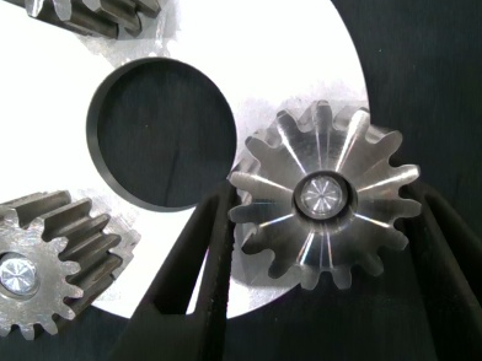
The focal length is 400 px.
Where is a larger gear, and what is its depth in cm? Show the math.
Position in the image: (320, 210)
Edges: (325, 102), (325, 270)
Size in pixels = 270 - 102 = 168 px
Physical size ≈ 4.2 cm
Distance = focal length × physical size / size in pixels = 400 × 4.2 / 168 = 10.0 cm
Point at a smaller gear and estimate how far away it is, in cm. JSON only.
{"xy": [33, 246], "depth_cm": 11.2}
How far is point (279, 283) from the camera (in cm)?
14.3
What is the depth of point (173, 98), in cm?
13.3
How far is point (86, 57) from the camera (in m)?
0.125
